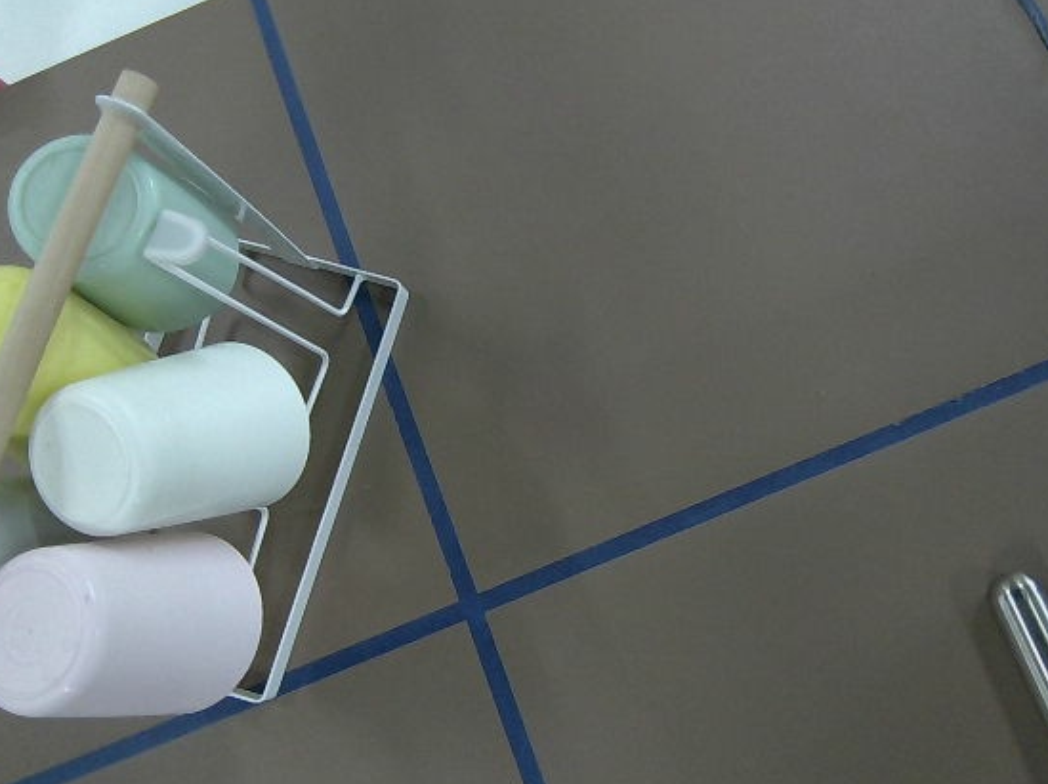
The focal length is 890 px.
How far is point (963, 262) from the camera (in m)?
0.462
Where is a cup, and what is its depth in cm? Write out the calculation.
Location: (140, 624)
Opposite edges: (113, 541), (120, 714)
Size in the image = √((120 − 113)² + (714 − 541)²) = 173 px
Real size ≈ 6.3 cm
Distance = focal length × real size ÷ size in the image = 890 × 6.3 ÷ 173 = 32.4 cm
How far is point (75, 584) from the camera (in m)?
0.306
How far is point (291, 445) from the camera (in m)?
0.377
